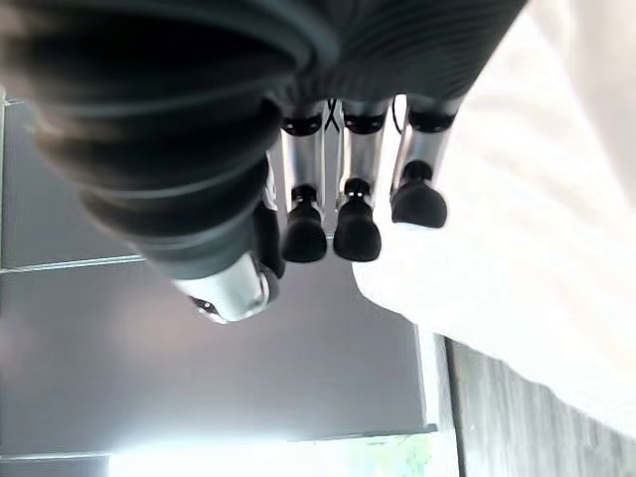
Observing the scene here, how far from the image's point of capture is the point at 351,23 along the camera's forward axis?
62 millimetres

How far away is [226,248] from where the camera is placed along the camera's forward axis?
0.261 feet

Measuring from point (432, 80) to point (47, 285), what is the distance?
5.959 ft

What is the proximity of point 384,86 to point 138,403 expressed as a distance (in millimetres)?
1628

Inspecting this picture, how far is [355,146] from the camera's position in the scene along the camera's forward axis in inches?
5.25

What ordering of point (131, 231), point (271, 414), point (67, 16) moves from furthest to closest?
point (271, 414)
point (131, 231)
point (67, 16)

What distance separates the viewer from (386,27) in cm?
6.4

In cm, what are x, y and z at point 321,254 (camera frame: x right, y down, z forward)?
(0.7, 0.0, 11.7)

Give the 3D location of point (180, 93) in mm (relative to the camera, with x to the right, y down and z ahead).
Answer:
(-21, -27, 53)

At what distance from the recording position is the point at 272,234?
0.124 m

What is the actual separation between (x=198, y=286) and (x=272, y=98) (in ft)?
0.175

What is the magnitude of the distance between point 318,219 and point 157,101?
0.312 ft

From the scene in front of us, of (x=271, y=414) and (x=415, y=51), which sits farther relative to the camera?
(x=271, y=414)

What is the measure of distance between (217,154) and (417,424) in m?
1.543

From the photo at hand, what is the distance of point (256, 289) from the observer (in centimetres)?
10.3

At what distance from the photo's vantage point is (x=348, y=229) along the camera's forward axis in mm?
133

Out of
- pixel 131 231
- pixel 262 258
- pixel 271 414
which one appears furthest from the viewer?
pixel 271 414

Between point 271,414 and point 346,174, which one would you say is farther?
point 271,414

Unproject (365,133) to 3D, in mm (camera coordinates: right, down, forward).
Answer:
(26, -50, 130)

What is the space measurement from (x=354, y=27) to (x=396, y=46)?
1.2 cm

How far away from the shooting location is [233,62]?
55 mm

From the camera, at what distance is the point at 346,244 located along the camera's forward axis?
5.14 inches

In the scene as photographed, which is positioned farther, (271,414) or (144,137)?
(271,414)
